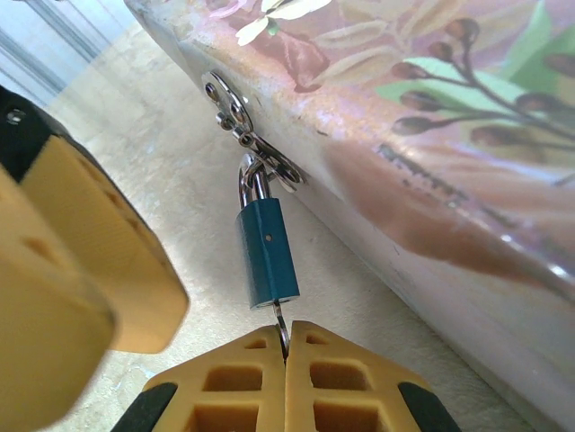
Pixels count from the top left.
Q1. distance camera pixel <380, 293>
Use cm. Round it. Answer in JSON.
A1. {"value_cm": 12}

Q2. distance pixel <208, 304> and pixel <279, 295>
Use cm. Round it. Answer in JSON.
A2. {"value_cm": 9}

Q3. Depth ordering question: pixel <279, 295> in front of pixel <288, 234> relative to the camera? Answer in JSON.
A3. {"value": true}

